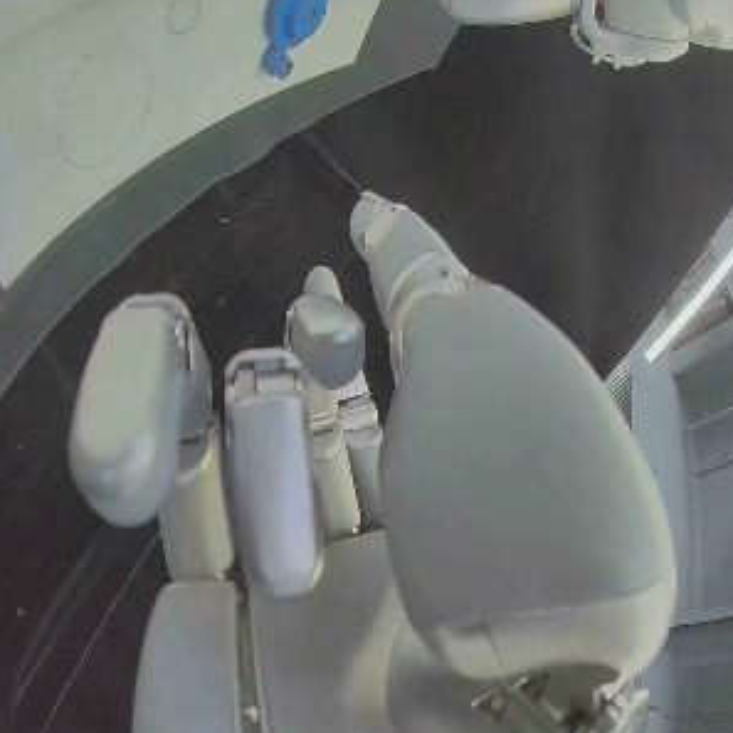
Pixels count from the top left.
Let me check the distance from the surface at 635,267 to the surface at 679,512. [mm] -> 1782 millimetres.
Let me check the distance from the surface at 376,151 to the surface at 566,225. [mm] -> 622 millimetres.
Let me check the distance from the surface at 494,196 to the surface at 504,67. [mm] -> 311 millimetres.
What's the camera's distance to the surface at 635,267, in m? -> 0.838 metres.
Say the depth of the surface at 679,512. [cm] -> 153.4 centimetres.
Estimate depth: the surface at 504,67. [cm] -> 70.1 centimetres.
